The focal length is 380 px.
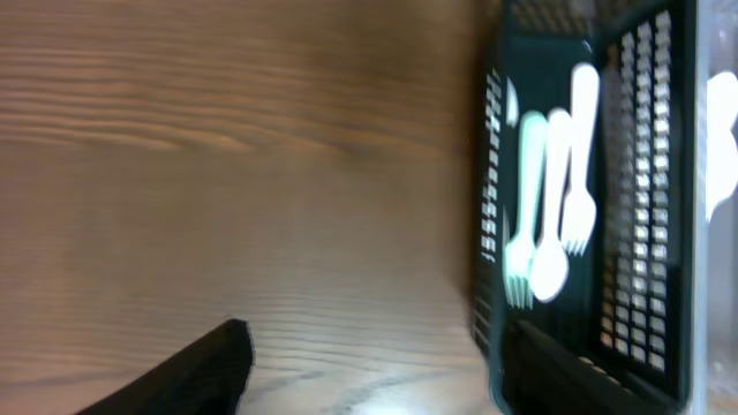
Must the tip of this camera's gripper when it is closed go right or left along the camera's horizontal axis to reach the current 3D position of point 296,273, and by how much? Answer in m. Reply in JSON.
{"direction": "left", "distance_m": 0.060}

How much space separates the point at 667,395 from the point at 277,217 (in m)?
0.30

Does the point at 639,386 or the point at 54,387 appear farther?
the point at 54,387

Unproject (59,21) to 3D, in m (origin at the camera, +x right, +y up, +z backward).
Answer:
(-0.255, 0.152, -0.302)

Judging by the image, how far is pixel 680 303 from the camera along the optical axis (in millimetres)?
231

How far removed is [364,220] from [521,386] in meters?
0.23

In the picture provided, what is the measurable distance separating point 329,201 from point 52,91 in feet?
0.79

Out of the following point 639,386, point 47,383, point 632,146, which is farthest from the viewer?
point 47,383

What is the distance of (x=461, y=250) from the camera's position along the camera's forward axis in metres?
0.31

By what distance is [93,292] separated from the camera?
298 millimetres

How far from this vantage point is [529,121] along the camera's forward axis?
0.993 feet

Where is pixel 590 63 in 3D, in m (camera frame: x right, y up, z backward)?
(0.184, 0.121, -0.311)

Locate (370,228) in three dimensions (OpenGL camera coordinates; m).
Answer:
(-0.001, -0.017, -0.310)

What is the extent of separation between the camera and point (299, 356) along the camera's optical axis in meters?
0.30

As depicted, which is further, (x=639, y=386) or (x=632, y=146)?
(x=632, y=146)

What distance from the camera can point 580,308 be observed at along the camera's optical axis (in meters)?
0.31

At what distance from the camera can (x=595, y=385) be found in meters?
0.06

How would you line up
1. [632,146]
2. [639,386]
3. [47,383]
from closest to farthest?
1. [639,386]
2. [632,146]
3. [47,383]

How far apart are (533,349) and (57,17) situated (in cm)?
41.1

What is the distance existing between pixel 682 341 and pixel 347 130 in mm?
270

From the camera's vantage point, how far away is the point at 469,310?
1.024 ft

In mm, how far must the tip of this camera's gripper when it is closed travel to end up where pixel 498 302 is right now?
173

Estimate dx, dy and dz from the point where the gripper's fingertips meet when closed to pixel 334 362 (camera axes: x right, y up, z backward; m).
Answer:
(-0.029, -0.093, -0.211)

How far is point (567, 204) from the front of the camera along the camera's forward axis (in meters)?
0.30

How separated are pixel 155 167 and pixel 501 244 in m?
0.27

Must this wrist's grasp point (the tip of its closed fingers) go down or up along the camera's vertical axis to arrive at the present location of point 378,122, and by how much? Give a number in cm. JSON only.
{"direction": "up", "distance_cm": 10.5}

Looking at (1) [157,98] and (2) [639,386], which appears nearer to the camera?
(2) [639,386]
